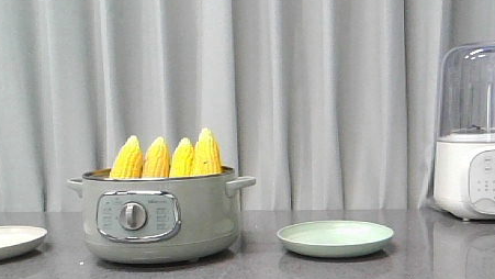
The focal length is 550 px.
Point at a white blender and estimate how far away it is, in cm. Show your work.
Position in the image: (487, 169)
Edges: (487, 43), (487, 218)
Apparent span = 218 - 43 = 175 px
Physical span ≈ 35.6 cm
Distance = focal length * physical span / apparent span = 550 * 35.6 / 175 = 111.9 cm
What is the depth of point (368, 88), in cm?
128.3
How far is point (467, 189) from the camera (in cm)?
110.9
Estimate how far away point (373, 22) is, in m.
1.25
